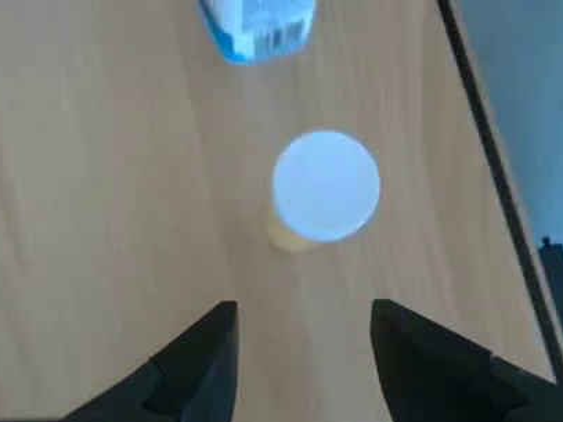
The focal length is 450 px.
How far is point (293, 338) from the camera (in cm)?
16.0
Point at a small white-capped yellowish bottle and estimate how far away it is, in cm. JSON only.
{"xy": [325, 187], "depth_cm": 10.4}
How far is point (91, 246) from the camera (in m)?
0.158
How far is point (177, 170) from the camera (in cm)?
16.3
